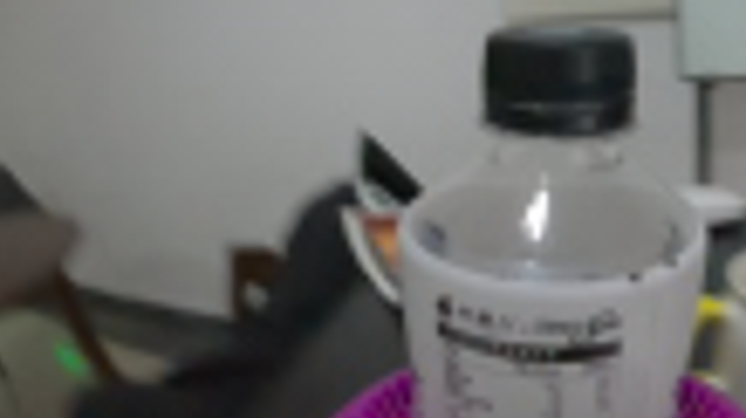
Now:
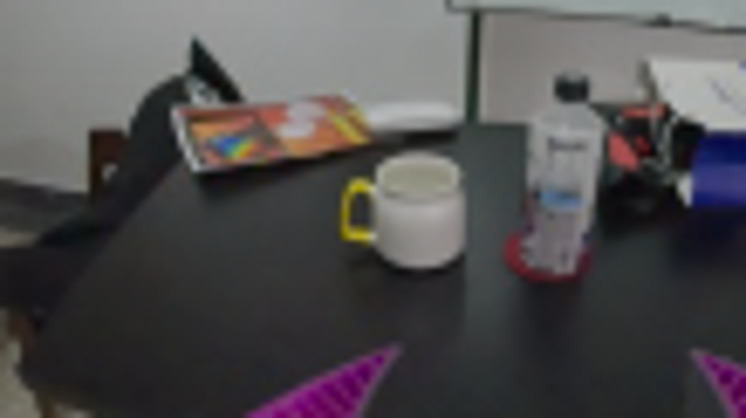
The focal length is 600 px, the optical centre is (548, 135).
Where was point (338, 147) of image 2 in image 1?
hidden
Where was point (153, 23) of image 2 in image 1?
[303, 129]
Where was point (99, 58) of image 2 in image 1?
[239, 168]
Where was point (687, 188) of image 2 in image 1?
out of view
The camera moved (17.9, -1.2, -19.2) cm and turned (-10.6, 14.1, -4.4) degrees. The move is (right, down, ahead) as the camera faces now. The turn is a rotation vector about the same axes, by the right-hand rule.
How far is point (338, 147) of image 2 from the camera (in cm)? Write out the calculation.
Same point in image 1: hidden, so can't triangulate
Depth by eye ≈ 76.8 cm
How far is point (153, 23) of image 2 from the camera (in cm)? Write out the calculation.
Same point in image 1: (303, 129)
Lens distortion: too large to triangulate
Depth by eye ≈ 149.2 cm
